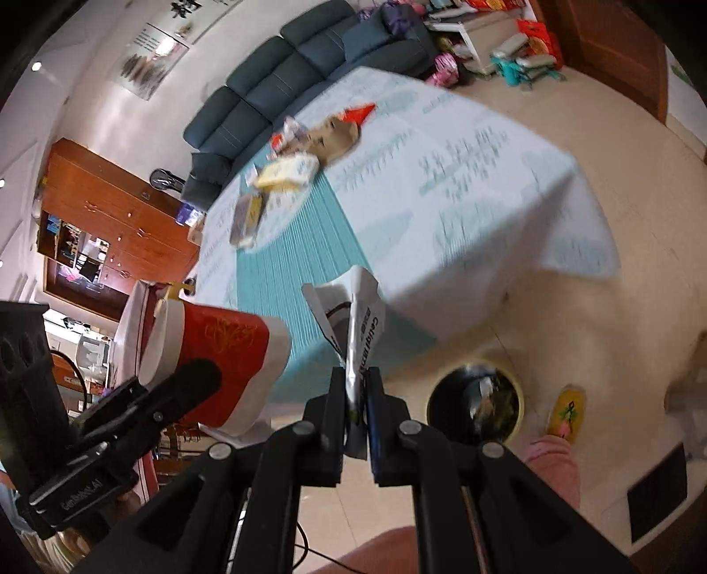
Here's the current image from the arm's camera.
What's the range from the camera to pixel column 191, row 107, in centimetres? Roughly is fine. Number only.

154

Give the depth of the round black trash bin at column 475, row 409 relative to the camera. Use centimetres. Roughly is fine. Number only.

70

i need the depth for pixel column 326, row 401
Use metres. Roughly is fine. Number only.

0.10

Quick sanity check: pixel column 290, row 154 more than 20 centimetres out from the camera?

yes

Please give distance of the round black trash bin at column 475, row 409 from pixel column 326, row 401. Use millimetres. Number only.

757

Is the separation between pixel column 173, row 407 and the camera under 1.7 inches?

no

